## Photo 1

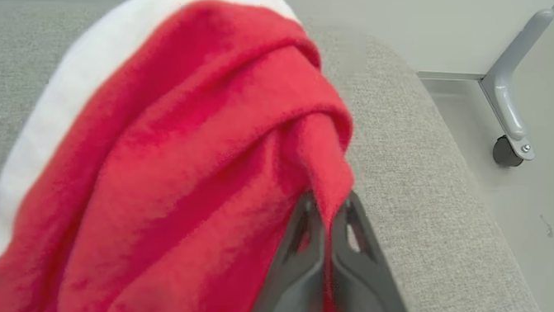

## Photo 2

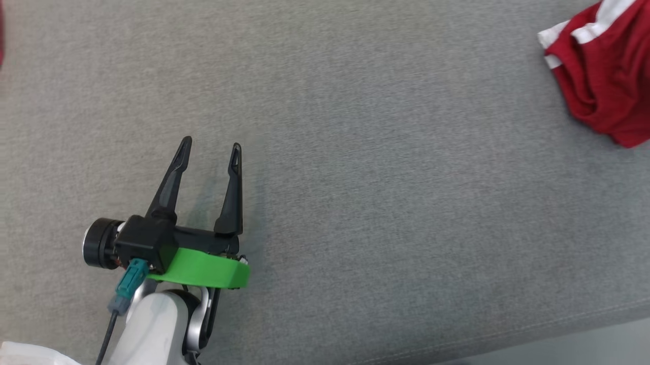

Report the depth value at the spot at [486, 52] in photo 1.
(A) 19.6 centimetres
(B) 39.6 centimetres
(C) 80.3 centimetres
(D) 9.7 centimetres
C
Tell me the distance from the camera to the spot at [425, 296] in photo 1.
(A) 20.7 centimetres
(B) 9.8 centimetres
A
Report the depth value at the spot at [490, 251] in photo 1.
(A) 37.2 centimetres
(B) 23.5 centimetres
B
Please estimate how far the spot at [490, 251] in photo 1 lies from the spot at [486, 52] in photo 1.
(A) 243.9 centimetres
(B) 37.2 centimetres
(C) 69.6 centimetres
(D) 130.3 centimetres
C
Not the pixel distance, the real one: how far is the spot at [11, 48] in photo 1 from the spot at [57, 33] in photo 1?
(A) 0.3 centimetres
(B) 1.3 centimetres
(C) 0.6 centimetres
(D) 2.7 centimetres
D
